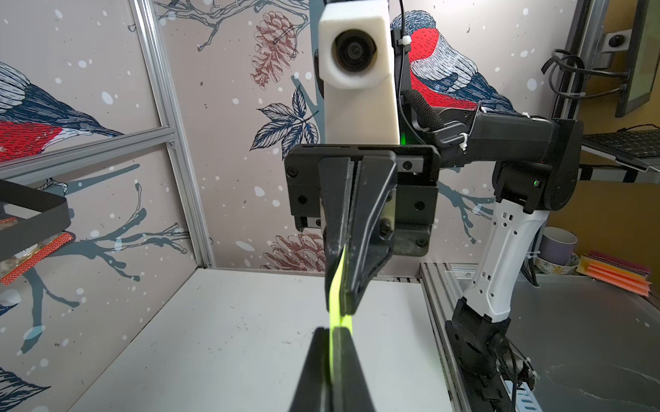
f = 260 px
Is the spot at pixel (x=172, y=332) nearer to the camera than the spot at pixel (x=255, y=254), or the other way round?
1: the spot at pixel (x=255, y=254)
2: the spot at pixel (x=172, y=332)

2

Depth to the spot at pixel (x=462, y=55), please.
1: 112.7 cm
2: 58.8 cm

2

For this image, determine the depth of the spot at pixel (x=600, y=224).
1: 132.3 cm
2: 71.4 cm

2

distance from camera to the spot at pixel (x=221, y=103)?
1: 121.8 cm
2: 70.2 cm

2

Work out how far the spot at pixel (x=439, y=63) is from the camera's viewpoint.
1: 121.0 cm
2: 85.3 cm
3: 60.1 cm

3

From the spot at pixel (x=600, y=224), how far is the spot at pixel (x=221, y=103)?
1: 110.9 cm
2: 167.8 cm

1

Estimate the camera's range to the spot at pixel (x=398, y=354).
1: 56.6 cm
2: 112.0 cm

1

